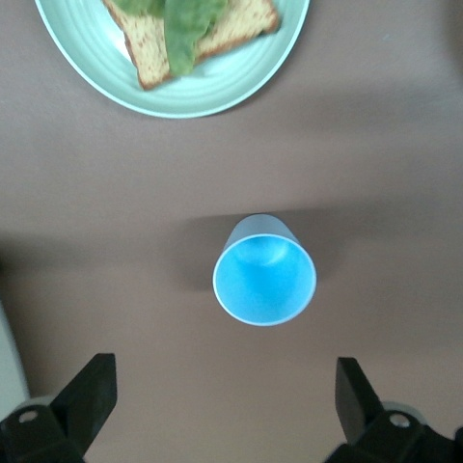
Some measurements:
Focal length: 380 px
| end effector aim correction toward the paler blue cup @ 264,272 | right by 2.4 centimetres; up by 0.9 centimetres |
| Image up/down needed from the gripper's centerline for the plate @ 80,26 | up |
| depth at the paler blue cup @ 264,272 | 36.1 centimetres |
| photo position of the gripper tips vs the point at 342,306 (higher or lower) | lower |
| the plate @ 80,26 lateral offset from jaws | left by 11.7 centimetres |
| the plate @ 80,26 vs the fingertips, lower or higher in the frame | higher |
